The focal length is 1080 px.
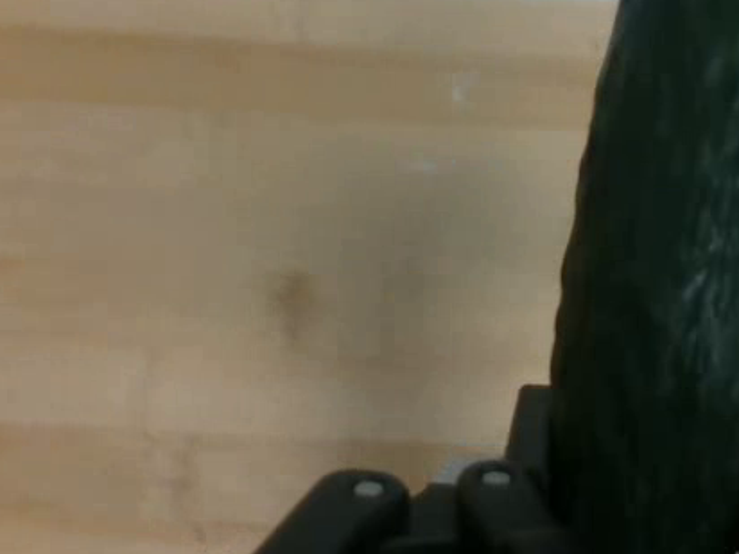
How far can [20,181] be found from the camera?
326mm

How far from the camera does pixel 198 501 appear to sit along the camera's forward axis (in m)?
0.300

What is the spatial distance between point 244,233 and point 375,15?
0.257 ft

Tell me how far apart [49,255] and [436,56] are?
0.126 m

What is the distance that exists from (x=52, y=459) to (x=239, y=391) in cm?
5.3

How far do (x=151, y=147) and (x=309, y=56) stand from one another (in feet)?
0.176

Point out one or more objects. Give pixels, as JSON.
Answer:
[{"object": "long dark green cucumber", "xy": [721, 210]}]

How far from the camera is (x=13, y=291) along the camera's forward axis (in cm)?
31.8

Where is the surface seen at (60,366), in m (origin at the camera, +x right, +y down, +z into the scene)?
(-0.085, 0.025, 0.312)

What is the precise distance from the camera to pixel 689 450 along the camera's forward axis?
142 millimetres

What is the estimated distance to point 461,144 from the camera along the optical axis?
31.6cm

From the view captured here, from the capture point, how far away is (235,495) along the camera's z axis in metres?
0.300

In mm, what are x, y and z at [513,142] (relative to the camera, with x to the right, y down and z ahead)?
(42, -40, 315)

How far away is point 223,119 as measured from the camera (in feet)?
1.061

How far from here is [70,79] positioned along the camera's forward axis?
0.332 meters
